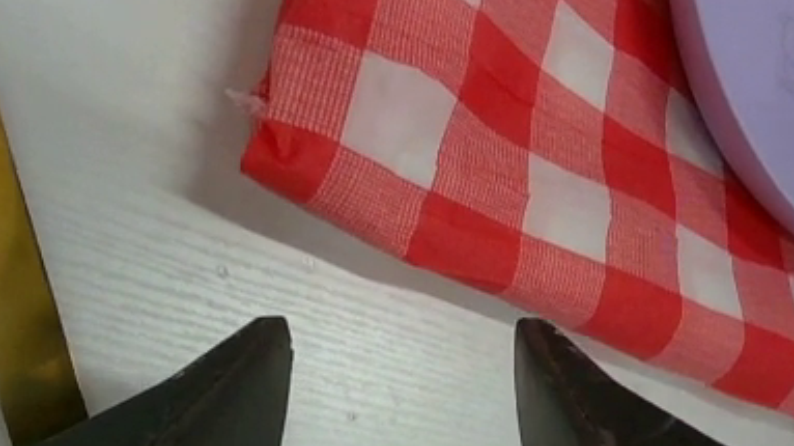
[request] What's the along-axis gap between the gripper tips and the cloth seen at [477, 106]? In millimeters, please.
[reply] 90mm ahead.
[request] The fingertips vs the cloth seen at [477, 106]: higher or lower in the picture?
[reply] In the picture, the fingertips appear lower than the cloth seen at [477, 106].
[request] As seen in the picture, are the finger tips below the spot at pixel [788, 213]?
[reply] Yes.
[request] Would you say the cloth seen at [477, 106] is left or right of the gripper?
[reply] Should be right.
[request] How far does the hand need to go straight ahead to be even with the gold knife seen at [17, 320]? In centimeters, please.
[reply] Estimated 1.5cm.
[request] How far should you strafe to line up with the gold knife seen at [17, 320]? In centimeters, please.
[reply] It's 8.5cm to the left.
